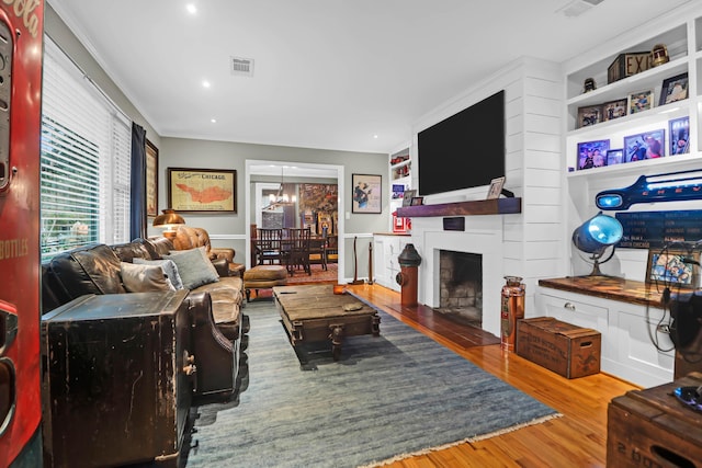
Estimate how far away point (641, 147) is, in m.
2.60
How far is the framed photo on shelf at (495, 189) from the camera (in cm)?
314.8
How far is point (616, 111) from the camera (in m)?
2.78
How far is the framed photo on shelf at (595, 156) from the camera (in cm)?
293.9
